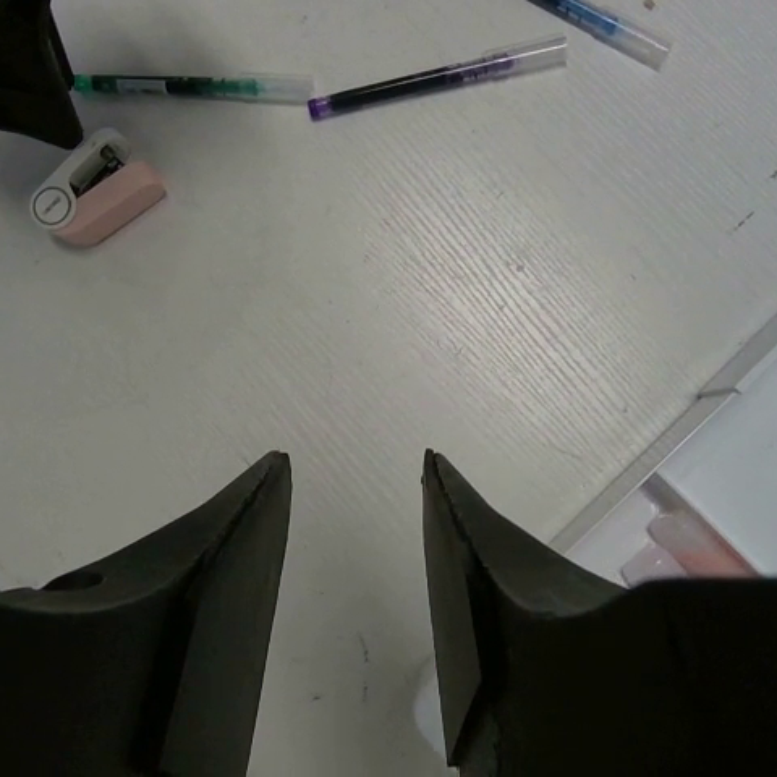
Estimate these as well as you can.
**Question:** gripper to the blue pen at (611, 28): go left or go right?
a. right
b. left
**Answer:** a

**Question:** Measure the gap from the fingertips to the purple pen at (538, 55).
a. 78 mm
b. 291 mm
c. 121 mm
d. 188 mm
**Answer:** b

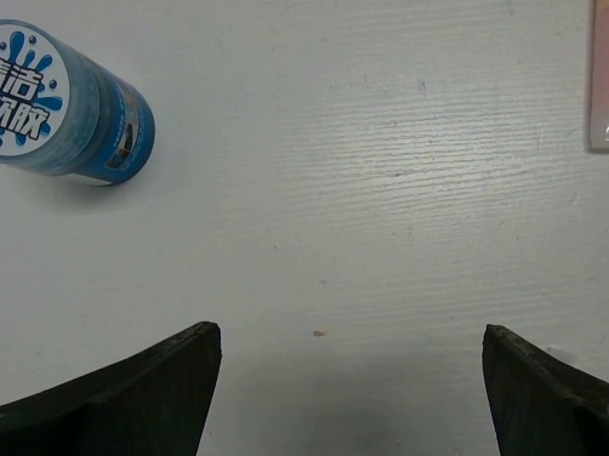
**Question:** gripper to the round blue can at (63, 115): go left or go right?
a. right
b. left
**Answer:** b

